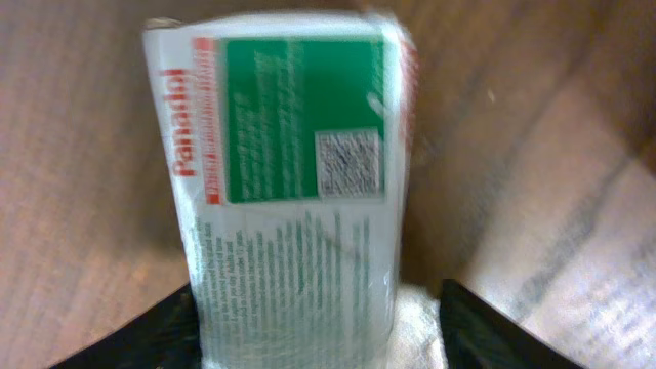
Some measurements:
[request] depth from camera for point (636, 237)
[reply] Close to 3.5 in.
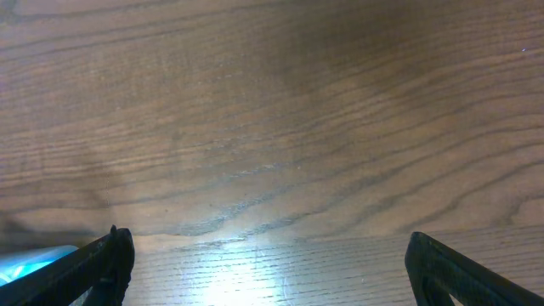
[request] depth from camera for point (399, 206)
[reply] Close to 8.3 in.
